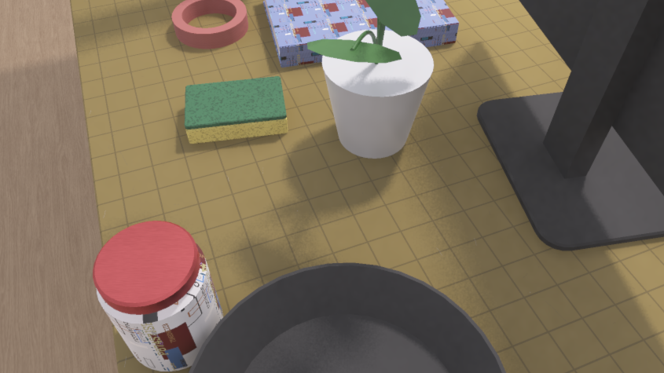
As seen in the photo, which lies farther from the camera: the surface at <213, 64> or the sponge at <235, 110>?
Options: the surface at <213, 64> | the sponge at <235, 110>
the surface at <213, 64>
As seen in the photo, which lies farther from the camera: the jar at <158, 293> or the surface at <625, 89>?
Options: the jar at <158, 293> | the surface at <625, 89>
the surface at <625, 89>
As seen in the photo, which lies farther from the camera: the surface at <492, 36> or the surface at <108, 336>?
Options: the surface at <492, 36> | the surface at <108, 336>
the surface at <108, 336>
